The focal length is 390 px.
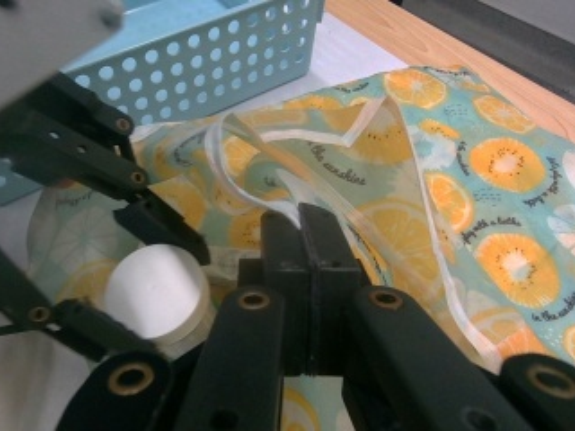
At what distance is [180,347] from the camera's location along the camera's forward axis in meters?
0.144

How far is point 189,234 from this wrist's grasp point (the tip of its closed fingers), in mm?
67

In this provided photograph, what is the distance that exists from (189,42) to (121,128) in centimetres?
12.1

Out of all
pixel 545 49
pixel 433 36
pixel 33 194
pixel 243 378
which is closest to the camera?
pixel 243 378

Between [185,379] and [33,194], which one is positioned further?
[33,194]

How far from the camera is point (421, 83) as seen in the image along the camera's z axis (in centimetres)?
32.5

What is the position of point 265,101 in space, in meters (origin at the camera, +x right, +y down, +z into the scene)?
(-0.019, -0.094, 0.320)

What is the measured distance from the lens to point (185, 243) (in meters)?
0.162

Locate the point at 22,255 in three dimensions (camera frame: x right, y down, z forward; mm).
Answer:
(-167, 25, 233)

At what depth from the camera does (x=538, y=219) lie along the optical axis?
25.5 cm

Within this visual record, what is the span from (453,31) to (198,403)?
1.912 m

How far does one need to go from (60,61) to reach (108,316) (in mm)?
86

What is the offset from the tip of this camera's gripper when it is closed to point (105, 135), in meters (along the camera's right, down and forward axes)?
(-0.073, -0.038, 0.037)

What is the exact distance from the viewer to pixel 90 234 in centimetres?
22.8

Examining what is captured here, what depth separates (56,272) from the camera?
21.7 cm

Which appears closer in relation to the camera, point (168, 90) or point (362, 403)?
point (362, 403)

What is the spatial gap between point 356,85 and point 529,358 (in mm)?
284

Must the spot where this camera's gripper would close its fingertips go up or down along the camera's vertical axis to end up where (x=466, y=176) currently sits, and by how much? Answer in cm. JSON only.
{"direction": "up", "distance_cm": 3.3}

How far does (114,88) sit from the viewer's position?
0.779ft

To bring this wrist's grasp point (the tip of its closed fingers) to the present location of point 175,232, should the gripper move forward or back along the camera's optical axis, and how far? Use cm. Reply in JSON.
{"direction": "forward", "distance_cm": 4.7}

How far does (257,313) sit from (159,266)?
0.325 feet

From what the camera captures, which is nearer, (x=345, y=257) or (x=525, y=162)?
(x=345, y=257)

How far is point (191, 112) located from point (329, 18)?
8.05 inches

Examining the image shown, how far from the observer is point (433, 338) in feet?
0.208

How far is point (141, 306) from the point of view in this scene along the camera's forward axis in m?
0.146

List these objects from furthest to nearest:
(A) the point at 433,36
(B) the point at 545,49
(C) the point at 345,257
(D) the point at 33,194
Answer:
1. (B) the point at 545,49
2. (A) the point at 433,36
3. (D) the point at 33,194
4. (C) the point at 345,257

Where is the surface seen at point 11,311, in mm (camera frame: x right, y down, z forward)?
(-84, 29, 112)
